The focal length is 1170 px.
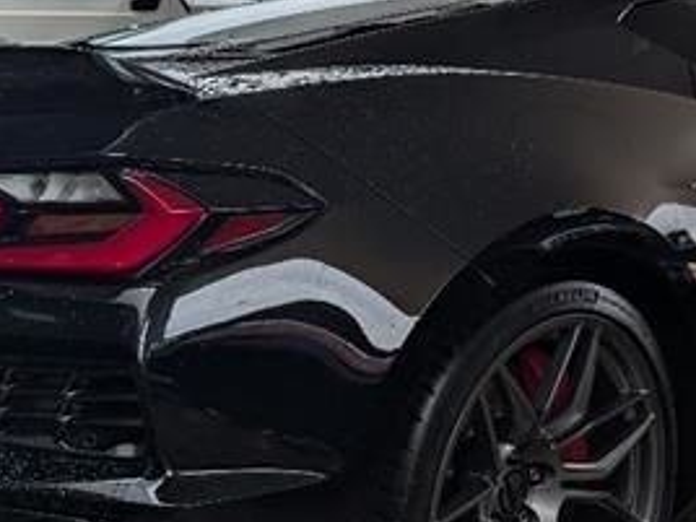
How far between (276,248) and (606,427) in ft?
2.78

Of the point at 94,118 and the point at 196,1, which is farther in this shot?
the point at 196,1

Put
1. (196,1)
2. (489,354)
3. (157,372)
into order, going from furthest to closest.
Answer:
(196,1) > (489,354) > (157,372)

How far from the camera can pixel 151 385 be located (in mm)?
1548

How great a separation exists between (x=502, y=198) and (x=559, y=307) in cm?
22

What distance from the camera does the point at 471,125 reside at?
6.36 feet

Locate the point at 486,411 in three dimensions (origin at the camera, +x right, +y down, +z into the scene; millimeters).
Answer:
(228, 246, 1909)

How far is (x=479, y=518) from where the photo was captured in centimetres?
193

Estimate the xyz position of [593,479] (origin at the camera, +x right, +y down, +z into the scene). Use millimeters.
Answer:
(442, 392, 2086)

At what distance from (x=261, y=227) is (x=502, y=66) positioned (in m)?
0.72

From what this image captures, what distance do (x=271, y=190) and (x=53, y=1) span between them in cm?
515

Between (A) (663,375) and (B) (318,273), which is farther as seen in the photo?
(A) (663,375)

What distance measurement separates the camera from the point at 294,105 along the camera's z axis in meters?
1.78

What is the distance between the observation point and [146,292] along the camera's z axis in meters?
1.57

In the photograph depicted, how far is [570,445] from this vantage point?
2114 millimetres

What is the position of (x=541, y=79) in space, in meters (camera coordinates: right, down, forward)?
(0.36, -0.34, 2.15)

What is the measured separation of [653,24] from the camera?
250cm

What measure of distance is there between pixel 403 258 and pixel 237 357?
0.30 meters

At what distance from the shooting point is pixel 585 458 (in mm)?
2137

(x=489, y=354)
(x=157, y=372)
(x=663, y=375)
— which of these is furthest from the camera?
(x=663, y=375)

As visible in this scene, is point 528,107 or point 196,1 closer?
point 528,107

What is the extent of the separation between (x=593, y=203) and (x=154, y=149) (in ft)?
2.60

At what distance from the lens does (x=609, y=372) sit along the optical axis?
2.13 meters
